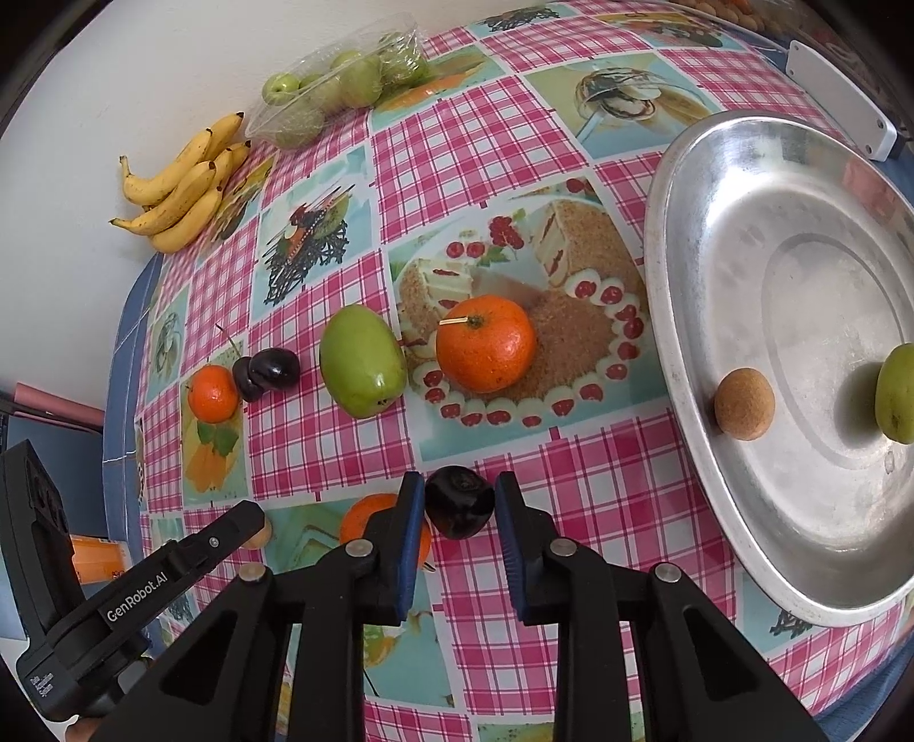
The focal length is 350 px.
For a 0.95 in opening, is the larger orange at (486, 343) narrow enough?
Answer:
No
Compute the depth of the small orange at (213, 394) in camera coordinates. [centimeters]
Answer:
18.8 cm
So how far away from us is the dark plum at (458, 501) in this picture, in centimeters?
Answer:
11.8 cm
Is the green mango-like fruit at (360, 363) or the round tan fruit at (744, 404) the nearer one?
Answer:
The round tan fruit
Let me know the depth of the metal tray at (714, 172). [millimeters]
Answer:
102 mm
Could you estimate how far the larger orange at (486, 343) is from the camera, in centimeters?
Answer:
11.7 cm
